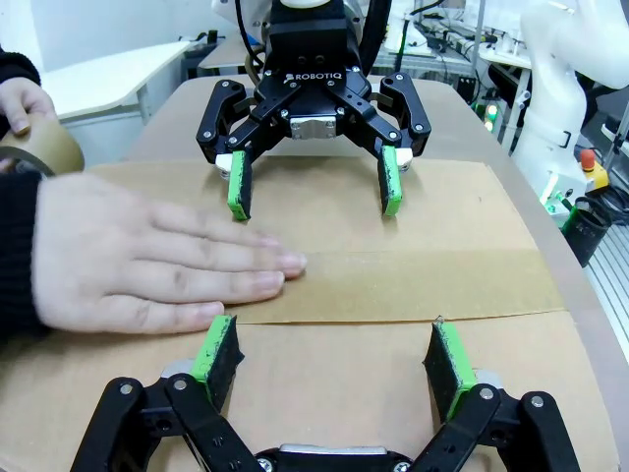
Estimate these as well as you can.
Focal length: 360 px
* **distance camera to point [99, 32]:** 1495 mm
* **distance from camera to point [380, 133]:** 209 mm
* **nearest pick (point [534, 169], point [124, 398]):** point [124, 398]
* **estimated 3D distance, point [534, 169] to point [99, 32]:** 2128 mm
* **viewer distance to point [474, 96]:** 1568 mm
